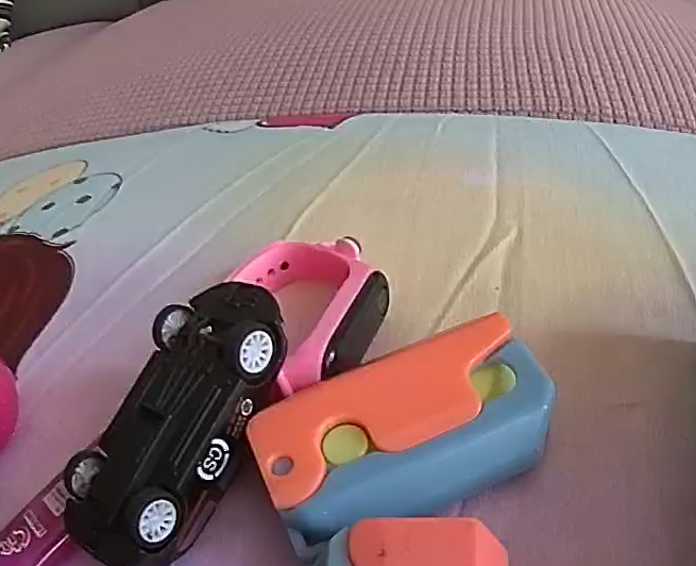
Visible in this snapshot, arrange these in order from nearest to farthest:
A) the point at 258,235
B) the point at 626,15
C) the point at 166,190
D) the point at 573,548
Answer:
the point at 573,548
the point at 258,235
the point at 166,190
the point at 626,15

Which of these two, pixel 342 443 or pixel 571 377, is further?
pixel 571 377

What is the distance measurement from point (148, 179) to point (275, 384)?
0.180m

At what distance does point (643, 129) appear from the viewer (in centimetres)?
28.4

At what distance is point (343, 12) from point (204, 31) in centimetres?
12.5

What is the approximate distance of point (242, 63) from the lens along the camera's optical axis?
447 mm

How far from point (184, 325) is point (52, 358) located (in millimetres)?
77

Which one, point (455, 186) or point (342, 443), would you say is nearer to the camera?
point (342, 443)

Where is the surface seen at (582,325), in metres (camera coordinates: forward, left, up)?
(0.178, -0.066, -0.010)

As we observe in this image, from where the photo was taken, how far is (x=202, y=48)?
1.639ft

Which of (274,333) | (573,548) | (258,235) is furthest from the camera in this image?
(258,235)

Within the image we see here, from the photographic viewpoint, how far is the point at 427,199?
240mm

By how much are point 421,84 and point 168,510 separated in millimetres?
300

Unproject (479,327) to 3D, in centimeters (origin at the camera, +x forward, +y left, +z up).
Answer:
(15.8, -3.2, -1.0)

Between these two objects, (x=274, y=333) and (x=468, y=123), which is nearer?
(x=274, y=333)

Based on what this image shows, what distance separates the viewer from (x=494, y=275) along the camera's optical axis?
200 millimetres

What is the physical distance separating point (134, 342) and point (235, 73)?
28.1cm

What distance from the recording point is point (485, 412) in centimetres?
14.0

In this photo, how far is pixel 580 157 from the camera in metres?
0.257

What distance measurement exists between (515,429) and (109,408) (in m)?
0.117

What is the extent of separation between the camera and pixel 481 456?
0.135m

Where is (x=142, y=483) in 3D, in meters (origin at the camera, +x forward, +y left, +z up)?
(0.134, 0.046, -0.042)

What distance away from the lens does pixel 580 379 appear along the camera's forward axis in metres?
0.163
